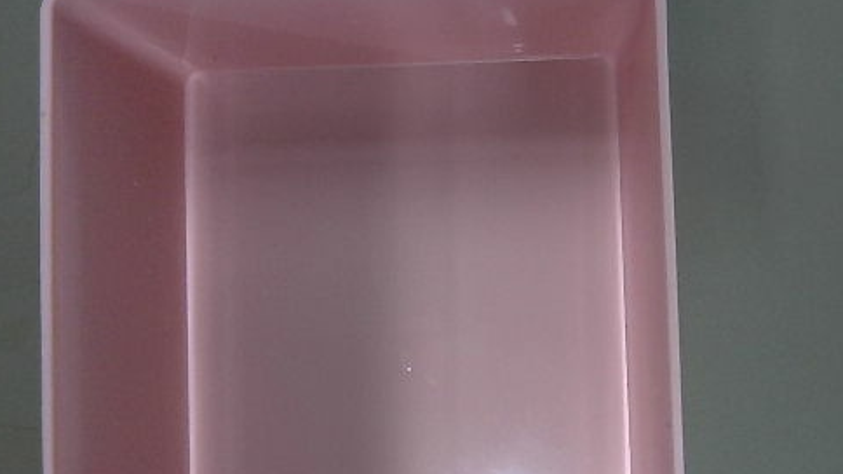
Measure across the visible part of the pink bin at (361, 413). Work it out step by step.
True size: about 24.6 cm
Opposite edges: (44, 327), (675, 314)
Size in the image = sqrt((675 - 44)^2 + (327 - 314)^2) = 631 px
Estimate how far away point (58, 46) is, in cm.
32.2
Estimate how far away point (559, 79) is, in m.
0.41
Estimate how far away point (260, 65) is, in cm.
41.2
